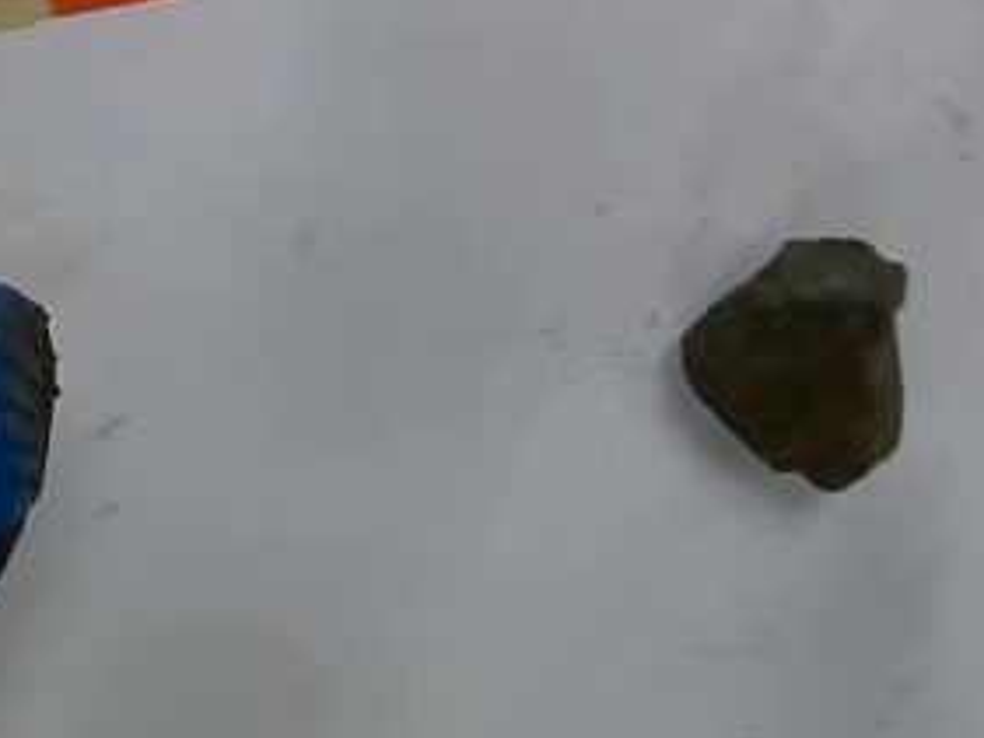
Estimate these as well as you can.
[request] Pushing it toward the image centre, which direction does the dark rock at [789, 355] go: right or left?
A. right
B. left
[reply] B. left
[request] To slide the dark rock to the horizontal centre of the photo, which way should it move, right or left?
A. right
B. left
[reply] B. left
